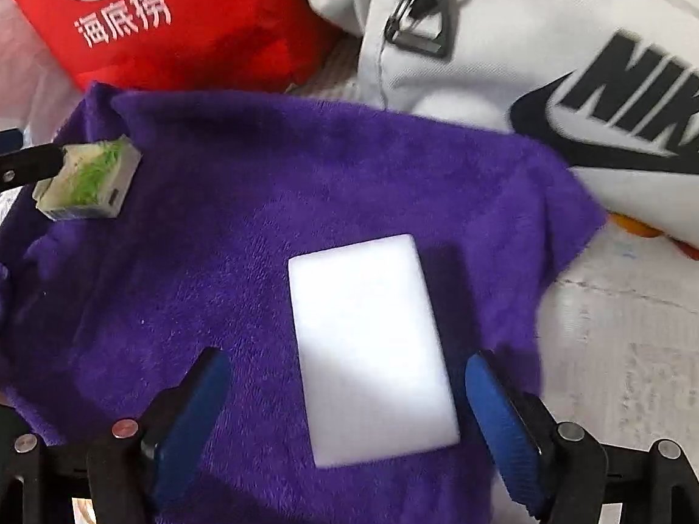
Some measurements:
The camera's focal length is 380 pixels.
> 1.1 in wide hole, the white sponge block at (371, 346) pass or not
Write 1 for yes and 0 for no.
0
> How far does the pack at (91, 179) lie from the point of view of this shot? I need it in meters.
0.198 m
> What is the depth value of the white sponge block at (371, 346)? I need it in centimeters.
12.7 cm
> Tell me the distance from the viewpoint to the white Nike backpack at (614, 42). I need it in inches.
3.9 in
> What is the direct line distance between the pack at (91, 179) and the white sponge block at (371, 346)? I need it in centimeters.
20.4 cm
